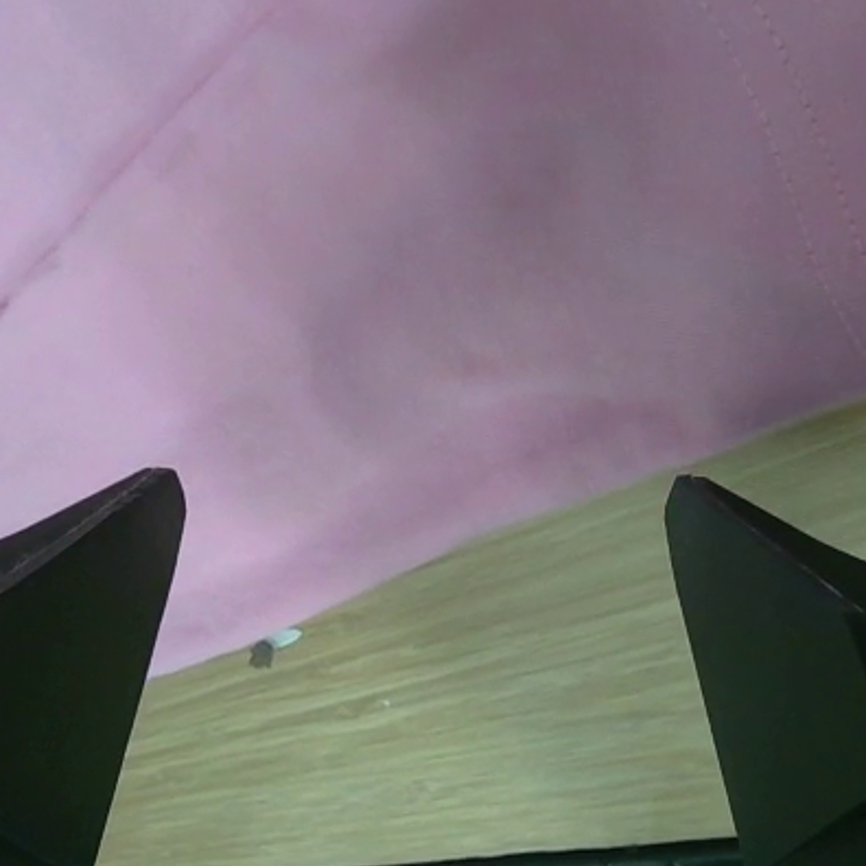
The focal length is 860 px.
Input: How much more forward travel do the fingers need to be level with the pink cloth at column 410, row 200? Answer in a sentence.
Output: Only counting the approach direction, the pink cloth is forward of the fingertip plane by 52 mm.
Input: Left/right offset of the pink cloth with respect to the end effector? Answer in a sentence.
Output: Taken left-right from the claw, the pink cloth is located 2 mm left.
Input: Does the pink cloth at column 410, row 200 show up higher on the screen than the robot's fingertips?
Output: Yes.
